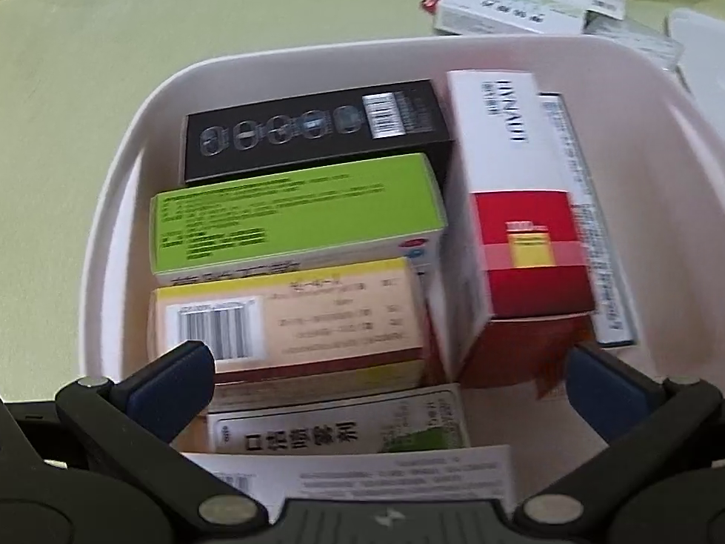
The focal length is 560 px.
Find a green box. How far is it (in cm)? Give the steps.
Pixel: (377, 207)
Endpoints: (151, 223), (444, 214)
Size in the image = √((444 − 151)² + (223 − 214)²) = 293 px
Real size ≈ 12.1 cm
Depth = focal length × real size ÷ size in the image = 560 × 12.1 ÷ 293 = 23.1 cm
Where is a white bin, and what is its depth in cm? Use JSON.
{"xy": [689, 234], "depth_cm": 25.7}
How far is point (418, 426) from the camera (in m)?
0.225
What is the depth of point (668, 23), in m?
0.490
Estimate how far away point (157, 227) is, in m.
0.214
